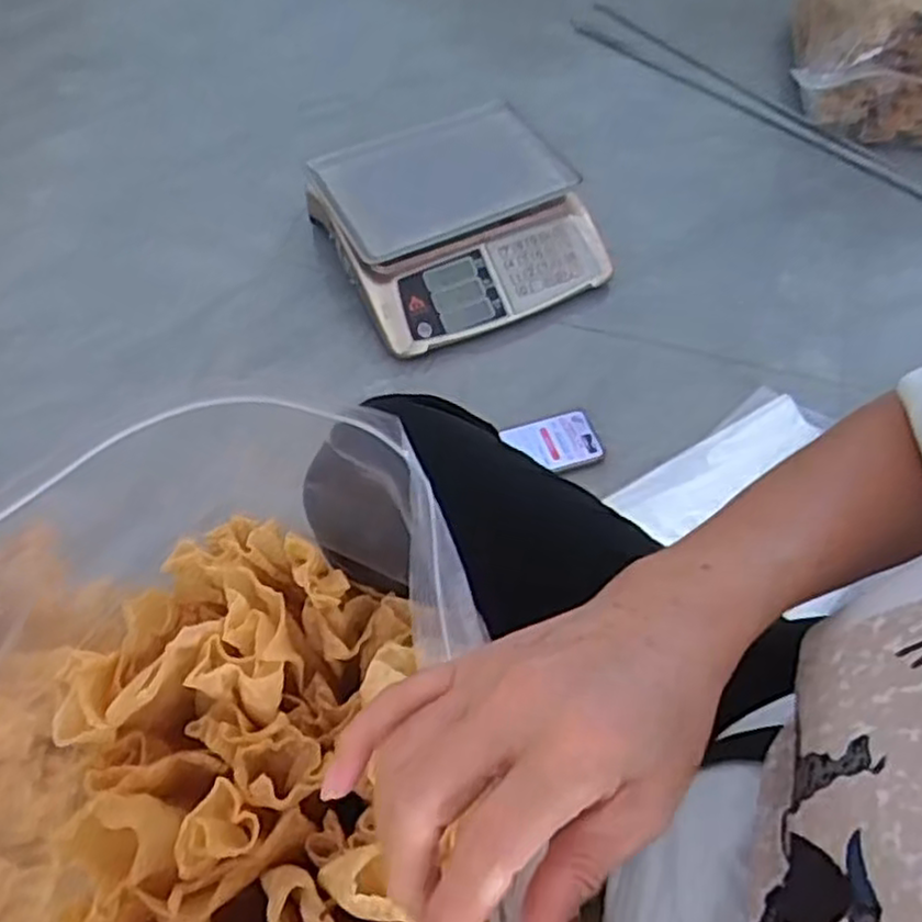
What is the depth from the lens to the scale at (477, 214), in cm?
112.8
